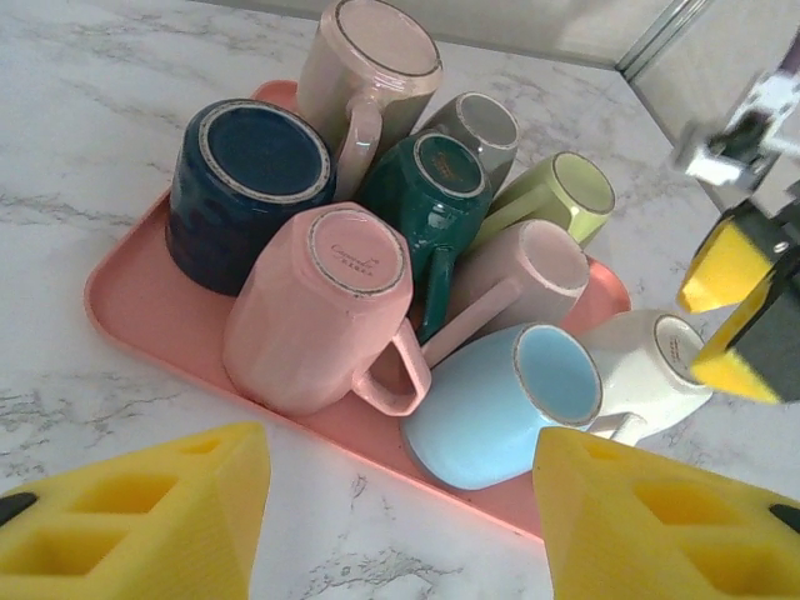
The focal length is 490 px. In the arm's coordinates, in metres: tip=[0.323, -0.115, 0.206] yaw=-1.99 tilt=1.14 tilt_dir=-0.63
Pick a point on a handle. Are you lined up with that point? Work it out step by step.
Handle: at (395, 405)
Spot straight below the gripper: (239, 547)
Error right in the picture ≈ 0.072 m
Error up in the picture ≈ 0.078 m
Picture right, in the arm's axes = (cos(yaw), sin(yaw)) = (cos(-1.99), sin(-1.99)) = (-0.407, -0.913)
Picture up, in the arm's axes = (-sin(yaw), cos(yaw)) = (0.913, -0.407)
Move = error right × picture right + error up × picture up = 0.072 × (-0.407, -0.913) + 0.078 × (0.913, -0.407) = (0.042, -0.097) m
Goal = tip + move = (0.323, -0.115) + (0.042, -0.097) = (0.365, -0.212) m
Length of the move = √(0.042² + (-0.097)²) = 0.106 m
Lined up (within 0.02 m)? 0.106 ≥ 0.02, so no
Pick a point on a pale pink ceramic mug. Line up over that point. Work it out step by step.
Pale pink ceramic mug: at (323, 300)
Spot straight below the gripper: (239, 547)
Error right in the picture ≈ 0.001 m
Error up in the picture ≈ 0.084 m
Picture right, in the arm's axes = (cos(yaw), sin(yaw)) = (cos(-1.99), sin(-1.99)) = (-0.407, -0.913)
Picture up, in the arm's axes = (-sin(yaw), cos(yaw)) = (0.913, -0.407)
Move = error right × picture right + error up × picture up = 0.001 × (-0.407, -0.913) + 0.084 × (0.913, -0.407) = (0.076, -0.035) m
Goal = tip + move = (0.323, -0.115) + (0.076, -0.035) = (0.399, -0.150) m
Length of the move = √(0.076² + (-0.035)²) = 0.084 m
Lined up to begin with (within 0.02 m)? 0.084 ≥ 0.02, so no
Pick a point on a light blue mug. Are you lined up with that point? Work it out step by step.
Light blue mug: at (523, 380)
Spot straight below the gripper: (239, 547)
Error right in the picture ≈ 0.104 m
Error up in the picture ≈ 0.069 m
Picture right, in the arm's axes = (cos(yaw), sin(yaw)) = (cos(-1.99), sin(-1.99)) = (-0.407, -0.913)
Picture up, in the arm's axes = (-sin(yaw), cos(yaw)) = (0.913, -0.407)
Move = error right × picture right + error up × picture up = 0.104 × (-0.407, -0.913) + 0.069 × (0.913, -0.407) = (0.021, -0.123) m
Goal = tip + move = (0.323, -0.115) + (0.021, -0.123) = (0.344, -0.238) m
Length of the move = √(0.021² + (-0.123)²) = 0.125 m
Lined up (within 0.02 m)? 0.125 ≥ 0.02, so no
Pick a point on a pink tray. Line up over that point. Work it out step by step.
Pink tray: at (145, 305)
Spot straight below the gripper: (239, 547)
Error right in the picture ≈ -0.076 m
Error up in the picture ≈ 0.119 m
Picture right, in the arm's axes = (cos(yaw), sin(yaw)) = (cos(-1.99), sin(-1.99)) = (-0.407, -0.913)
Picture up, in the arm's axes = (-sin(yaw), cos(yaw)) = (0.913, -0.407)
Move = error right × picture right + error up × picture up = -0.076 × (-0.407, -0.913) + 0.119 × (0.913, -0.407) = (0.140, 0.021) m
Goal = tip + move = (0.323, -0.115) + (0.140, 0.021) = (0.463, -0.094) m
Length of the move = √(0.140² + 0.021²) = 0.142 m
Lined up to begin with (within 0.02 m)? 0.142 ≥ 0.02, so no
